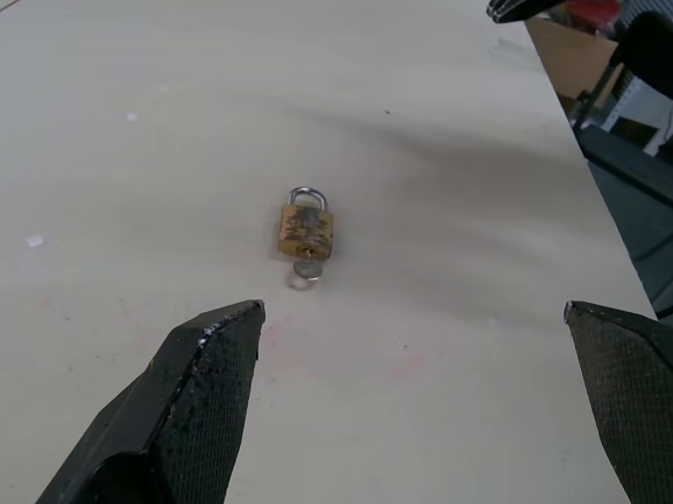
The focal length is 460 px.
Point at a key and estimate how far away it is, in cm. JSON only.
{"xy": [306, 271], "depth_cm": 18.5}
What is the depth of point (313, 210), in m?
0.205
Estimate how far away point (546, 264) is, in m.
0.227
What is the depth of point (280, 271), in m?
0.185
